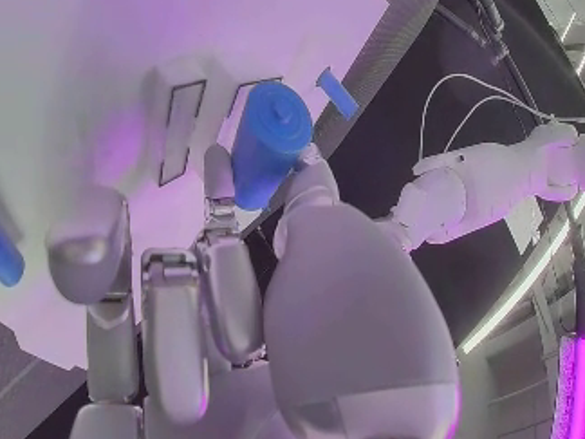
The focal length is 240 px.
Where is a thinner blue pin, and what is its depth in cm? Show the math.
Position in the image: (327, 82)
Edges: (322, 74), (353, 114)
Size in the image = √((353 − 322)² + (114 − 74)²) = 51 px
True size ≈ 4.1 cm
Distance from the camera = focal length × true size / size in the image = 240 × 4.1 / 51 = 19.3 cm
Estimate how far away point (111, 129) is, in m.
0.086
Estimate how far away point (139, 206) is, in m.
0.141
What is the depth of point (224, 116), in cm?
12.3
